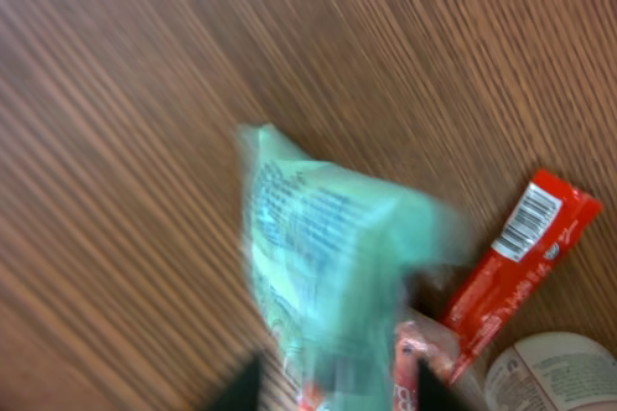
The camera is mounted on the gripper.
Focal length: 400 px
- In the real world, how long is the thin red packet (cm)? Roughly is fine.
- Around 8cm long.
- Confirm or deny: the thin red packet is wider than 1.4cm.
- Yes.
